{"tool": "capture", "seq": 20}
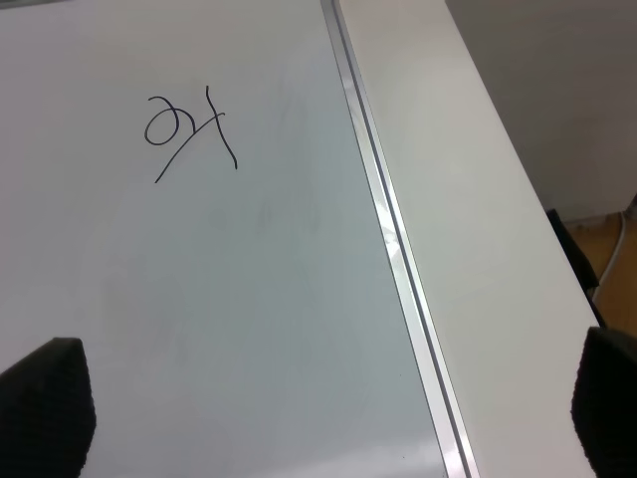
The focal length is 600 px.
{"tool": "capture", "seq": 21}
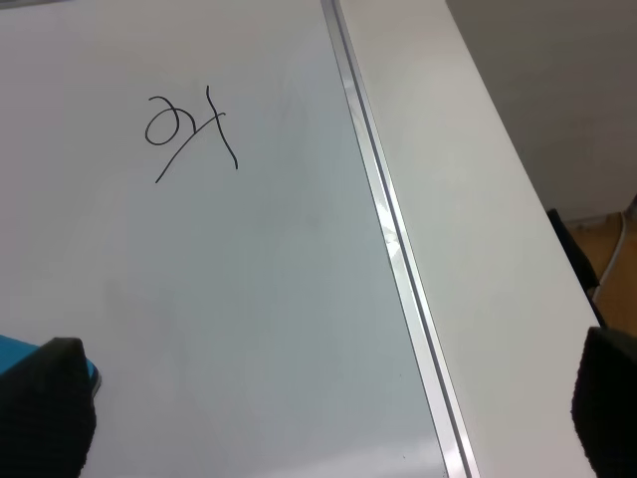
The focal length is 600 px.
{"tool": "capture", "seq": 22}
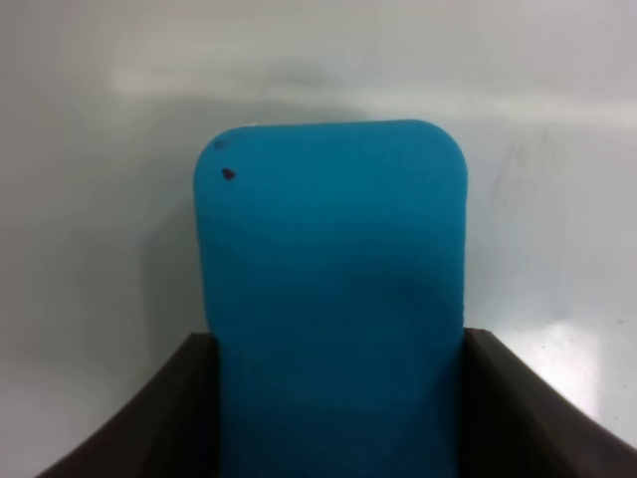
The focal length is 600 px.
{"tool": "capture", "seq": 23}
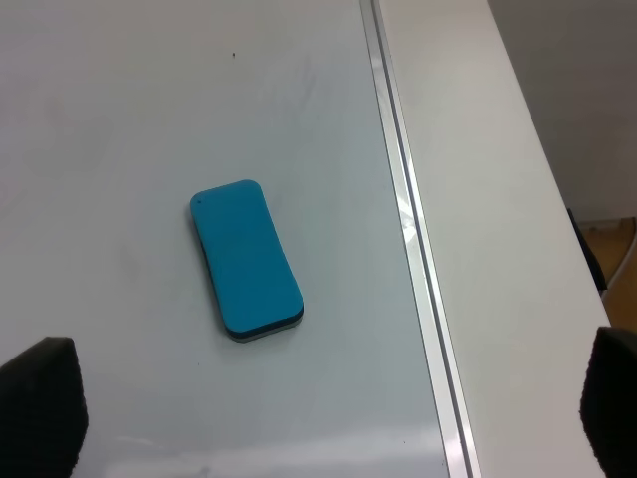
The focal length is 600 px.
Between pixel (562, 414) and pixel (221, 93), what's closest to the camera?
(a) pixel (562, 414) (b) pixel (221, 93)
(a)
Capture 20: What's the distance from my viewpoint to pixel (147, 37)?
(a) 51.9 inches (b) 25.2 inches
(b)
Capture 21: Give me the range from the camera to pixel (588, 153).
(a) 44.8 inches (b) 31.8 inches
(a)
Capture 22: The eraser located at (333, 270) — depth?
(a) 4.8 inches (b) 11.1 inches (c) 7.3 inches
(a)
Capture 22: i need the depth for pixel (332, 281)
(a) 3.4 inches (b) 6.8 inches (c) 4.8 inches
(c)
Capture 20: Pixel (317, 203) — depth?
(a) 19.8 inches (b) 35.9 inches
(a)
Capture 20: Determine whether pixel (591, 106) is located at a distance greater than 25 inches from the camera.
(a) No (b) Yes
(b)
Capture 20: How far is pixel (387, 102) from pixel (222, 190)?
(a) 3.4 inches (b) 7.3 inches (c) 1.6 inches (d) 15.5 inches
(b)
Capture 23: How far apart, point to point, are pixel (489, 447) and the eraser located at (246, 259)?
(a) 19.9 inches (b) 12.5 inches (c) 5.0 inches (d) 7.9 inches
(d)
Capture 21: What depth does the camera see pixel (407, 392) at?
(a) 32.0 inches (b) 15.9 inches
(b)
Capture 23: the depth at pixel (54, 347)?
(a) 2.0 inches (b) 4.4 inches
(b)
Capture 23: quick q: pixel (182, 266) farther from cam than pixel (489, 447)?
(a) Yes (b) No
(a)
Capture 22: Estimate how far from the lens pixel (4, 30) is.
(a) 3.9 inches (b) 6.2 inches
(b)
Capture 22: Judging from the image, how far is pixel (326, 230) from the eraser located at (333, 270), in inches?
0.3 inches
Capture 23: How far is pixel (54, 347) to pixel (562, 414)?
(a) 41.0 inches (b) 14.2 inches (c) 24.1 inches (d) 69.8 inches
(b)
